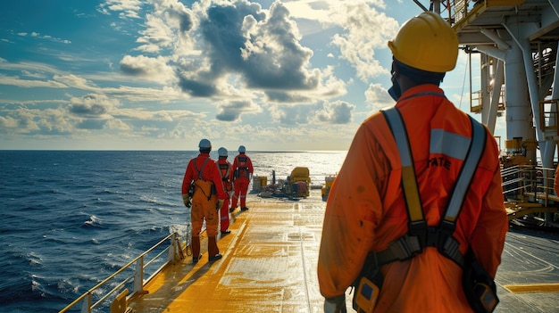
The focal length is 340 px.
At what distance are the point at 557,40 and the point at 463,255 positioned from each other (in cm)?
2005

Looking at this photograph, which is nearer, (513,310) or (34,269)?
(513,310)

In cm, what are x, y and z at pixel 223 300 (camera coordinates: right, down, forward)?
(-86, 222, 522)

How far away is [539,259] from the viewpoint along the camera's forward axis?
723 cm

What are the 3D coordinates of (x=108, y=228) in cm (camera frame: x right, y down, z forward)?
(-1321, 559, 2605)

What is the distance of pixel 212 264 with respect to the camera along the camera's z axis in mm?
7020

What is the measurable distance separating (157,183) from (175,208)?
31.7m

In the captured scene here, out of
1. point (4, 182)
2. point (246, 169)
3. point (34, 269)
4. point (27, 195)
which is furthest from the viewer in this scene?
point (4, 182)

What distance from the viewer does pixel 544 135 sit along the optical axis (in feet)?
37.8

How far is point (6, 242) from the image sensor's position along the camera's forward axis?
2245 cm

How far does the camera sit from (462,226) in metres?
1.72

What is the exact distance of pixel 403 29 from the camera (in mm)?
1839

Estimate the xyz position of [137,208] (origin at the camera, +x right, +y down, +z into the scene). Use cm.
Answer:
(-1522, 553, 3603)

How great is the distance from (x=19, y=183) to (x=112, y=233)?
5715 cm

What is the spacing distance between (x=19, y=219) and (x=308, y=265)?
110 feet

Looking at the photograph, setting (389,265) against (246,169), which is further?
(246,169)

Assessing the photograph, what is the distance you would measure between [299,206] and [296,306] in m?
9.19

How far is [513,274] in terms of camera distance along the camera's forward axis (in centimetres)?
629

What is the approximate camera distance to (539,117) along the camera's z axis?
11.6 meters

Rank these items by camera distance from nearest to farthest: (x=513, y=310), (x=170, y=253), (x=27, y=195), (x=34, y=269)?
(x=513, y=310) < (x=170, y=253) < (x=34, y=269) < (x=27, y=195)

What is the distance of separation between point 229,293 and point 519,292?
4645 mm

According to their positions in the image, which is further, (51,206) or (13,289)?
(51,206)

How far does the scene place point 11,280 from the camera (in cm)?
1528
